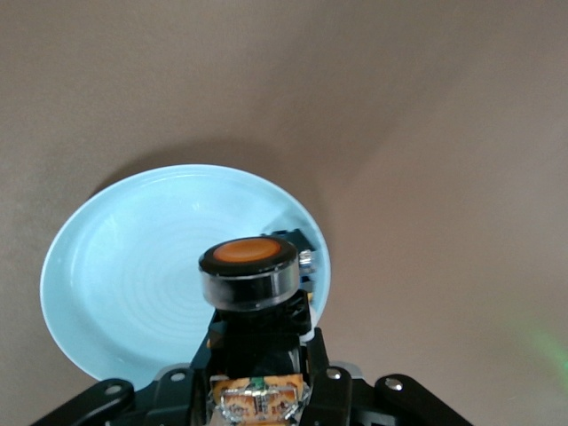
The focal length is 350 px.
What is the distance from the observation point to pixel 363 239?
27.1cm

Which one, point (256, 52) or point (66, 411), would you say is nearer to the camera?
point (66, 411)

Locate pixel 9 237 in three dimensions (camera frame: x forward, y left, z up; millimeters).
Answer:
(207, 168, -13)

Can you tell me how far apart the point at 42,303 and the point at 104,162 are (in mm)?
93

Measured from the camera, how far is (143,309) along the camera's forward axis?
0.808 ft

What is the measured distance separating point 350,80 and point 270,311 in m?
0.16

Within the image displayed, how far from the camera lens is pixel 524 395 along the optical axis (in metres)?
0.42

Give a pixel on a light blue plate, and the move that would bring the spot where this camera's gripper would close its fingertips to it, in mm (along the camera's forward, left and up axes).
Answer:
[125,276], offset (69, 99, 22)

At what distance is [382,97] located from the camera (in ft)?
0.75

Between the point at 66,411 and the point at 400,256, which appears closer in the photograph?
the point at 66,411

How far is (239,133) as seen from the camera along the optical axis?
0.22m

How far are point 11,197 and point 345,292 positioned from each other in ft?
0.79

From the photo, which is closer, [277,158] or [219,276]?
[219,276]

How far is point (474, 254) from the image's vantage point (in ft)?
1.01

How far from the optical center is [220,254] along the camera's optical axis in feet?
0.44

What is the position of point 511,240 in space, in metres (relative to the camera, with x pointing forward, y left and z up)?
(0.313, -0.206, -0.022)

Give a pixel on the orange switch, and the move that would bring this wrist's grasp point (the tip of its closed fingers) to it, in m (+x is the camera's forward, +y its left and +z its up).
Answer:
[247,254], offset (-0.031, 0.005, 0.048)

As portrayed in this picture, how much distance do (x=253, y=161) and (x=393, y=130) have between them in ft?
0.33

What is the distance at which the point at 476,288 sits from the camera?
326 mm
